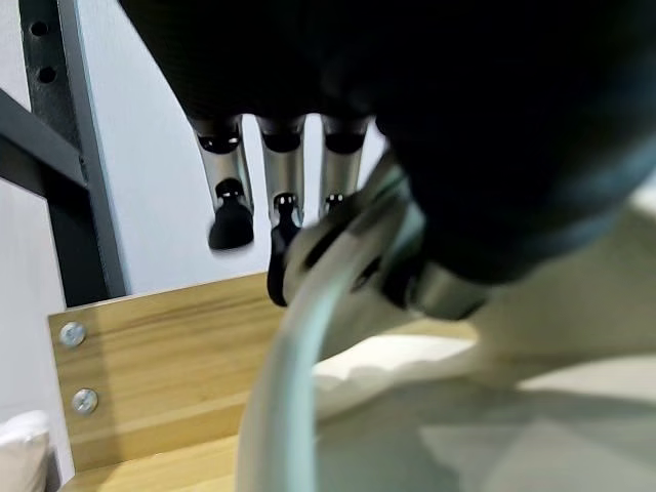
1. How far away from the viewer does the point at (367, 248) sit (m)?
about 0.072 meters
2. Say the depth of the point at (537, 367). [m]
about 0.116 meters
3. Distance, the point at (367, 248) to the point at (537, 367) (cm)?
about 8.8 centimeters
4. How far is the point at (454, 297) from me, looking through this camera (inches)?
about 2.9 inches
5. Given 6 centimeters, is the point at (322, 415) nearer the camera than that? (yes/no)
no
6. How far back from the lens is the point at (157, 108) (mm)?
about 179 millimeters
